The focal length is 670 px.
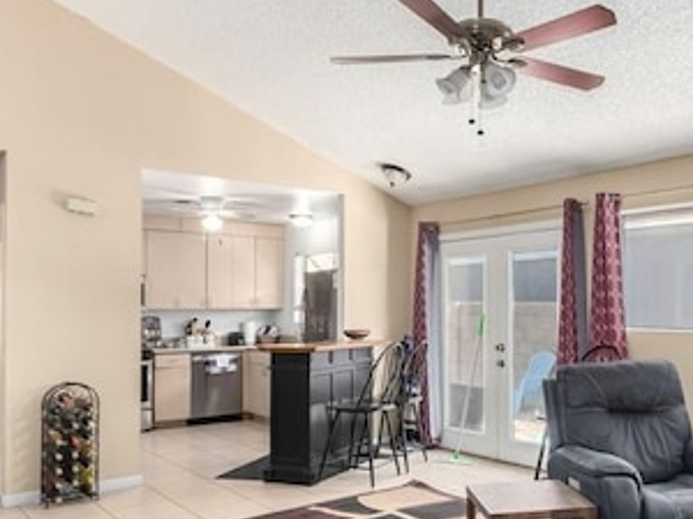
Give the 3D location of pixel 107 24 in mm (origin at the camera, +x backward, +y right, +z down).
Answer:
(-5440, -1621, -1670)

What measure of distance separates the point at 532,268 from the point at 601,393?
89.6 inches

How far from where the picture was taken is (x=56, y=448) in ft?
16.9

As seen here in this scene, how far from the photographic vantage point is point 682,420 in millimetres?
3562

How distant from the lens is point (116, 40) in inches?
220

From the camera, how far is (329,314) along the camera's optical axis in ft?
24.0

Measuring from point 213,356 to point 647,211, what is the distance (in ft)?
18.0

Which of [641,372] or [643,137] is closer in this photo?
[641,372]

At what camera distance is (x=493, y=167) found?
5583 millimetres

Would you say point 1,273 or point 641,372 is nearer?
point 641,372

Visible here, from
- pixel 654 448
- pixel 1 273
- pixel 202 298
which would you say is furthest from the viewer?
pixel 202 298

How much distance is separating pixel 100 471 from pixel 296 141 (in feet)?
10.1

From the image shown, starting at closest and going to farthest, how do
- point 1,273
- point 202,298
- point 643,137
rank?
point 643,137
point 1,273
point 202,298

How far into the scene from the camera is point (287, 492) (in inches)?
205

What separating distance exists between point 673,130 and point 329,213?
13.1 feet

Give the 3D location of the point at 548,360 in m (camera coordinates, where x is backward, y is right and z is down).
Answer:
(-5.51, 1.75, 0.88)

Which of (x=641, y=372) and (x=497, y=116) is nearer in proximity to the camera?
(x=641, y=372)

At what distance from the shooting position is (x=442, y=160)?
5.72 m

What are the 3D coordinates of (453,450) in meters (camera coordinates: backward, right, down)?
(-6.41, 1.07, 1.88)

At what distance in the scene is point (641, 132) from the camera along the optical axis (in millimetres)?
4288

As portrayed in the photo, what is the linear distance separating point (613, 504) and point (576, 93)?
2.49m

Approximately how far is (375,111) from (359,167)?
1313 mm

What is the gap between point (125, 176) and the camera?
18.5 feet
